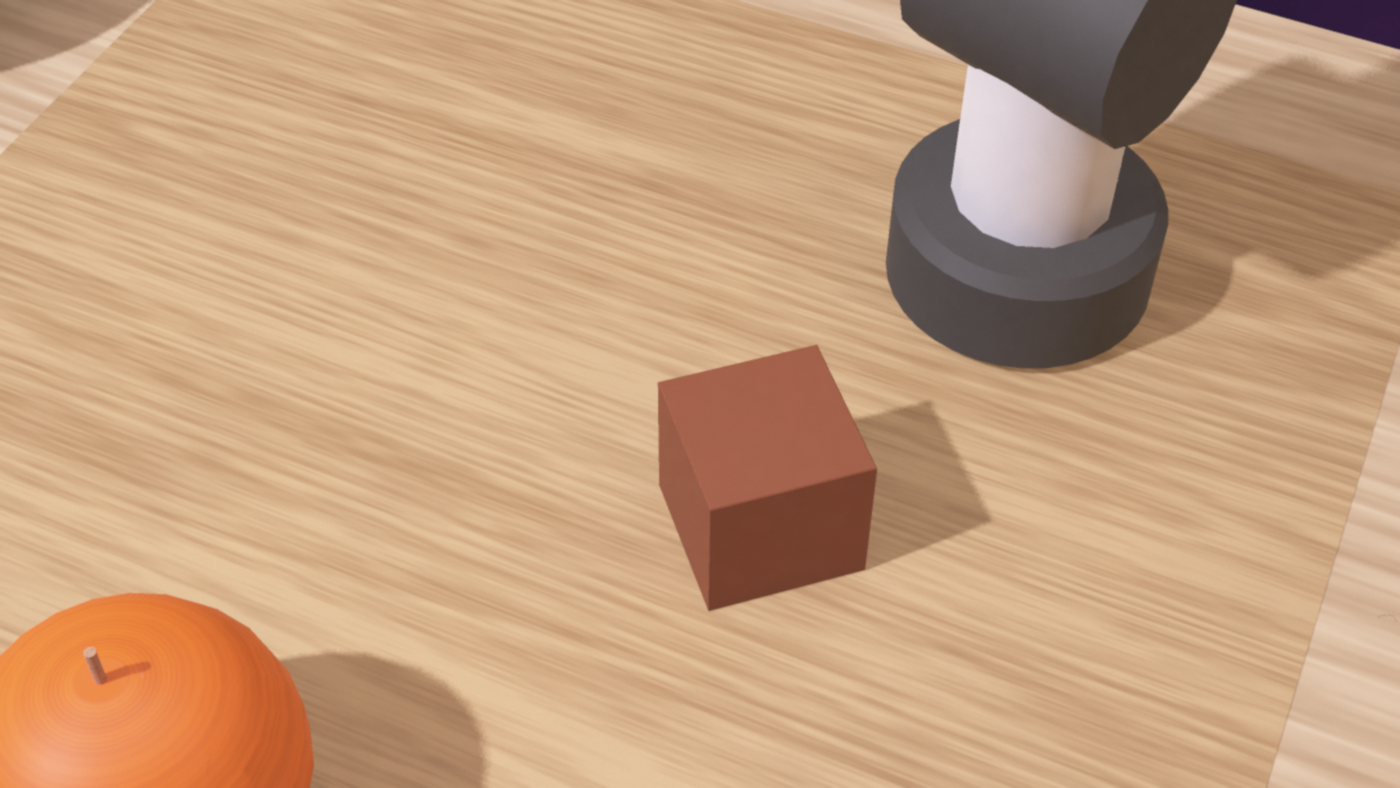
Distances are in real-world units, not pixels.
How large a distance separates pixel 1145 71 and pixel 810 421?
0.12 meters

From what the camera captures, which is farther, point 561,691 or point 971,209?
point 971,209

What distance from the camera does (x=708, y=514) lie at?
1.540 ft

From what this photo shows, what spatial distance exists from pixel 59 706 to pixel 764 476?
0.548ft

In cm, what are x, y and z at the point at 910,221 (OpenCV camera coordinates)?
(5.7, -4.7, 54.2)

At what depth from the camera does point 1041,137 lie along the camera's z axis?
504 millimetres

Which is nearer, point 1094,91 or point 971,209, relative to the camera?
point 1094,91

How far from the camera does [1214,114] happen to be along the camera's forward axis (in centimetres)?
62.2

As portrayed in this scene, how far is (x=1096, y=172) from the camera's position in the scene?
0.52 metres

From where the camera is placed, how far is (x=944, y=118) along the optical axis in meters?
0.62

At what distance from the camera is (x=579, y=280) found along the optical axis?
573mm

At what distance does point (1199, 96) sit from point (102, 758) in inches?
15.66

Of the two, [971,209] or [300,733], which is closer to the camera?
[300,733]

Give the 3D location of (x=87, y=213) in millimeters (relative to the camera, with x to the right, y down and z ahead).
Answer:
(-181, -53, 589)

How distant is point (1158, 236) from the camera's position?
540mm

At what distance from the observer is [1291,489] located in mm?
525

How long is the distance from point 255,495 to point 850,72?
0.24 meters
